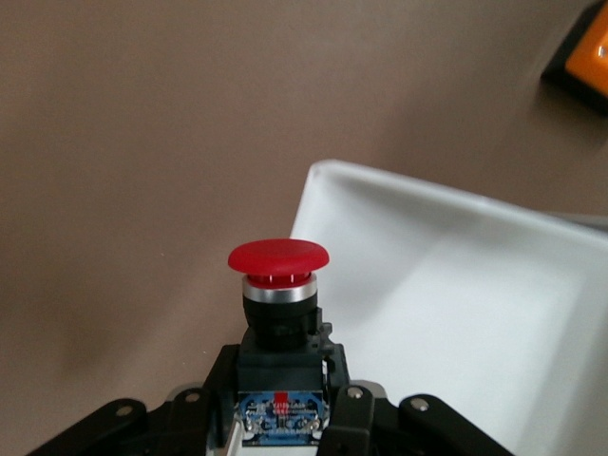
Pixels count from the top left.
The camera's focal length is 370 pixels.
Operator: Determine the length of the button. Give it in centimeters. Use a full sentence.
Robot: The longest measurement of the button is around 3.7 centimeters.
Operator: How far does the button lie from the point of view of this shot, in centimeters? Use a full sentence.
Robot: The button appears at a camera distance of 13.3 centimeters.
